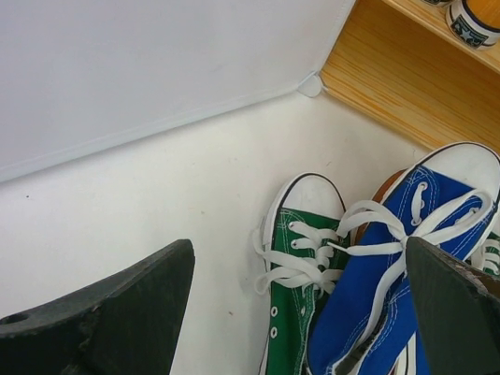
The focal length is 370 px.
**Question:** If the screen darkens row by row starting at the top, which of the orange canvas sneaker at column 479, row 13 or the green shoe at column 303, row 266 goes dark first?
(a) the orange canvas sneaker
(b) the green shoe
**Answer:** a

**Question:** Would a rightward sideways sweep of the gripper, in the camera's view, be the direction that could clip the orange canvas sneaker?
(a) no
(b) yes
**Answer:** b

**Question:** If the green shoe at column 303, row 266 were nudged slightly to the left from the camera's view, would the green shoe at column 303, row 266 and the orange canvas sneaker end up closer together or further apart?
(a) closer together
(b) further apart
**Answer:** b

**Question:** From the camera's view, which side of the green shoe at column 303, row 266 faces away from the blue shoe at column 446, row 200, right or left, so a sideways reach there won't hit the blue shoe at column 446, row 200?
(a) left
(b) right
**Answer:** a

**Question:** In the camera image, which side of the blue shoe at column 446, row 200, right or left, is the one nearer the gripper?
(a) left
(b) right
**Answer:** a

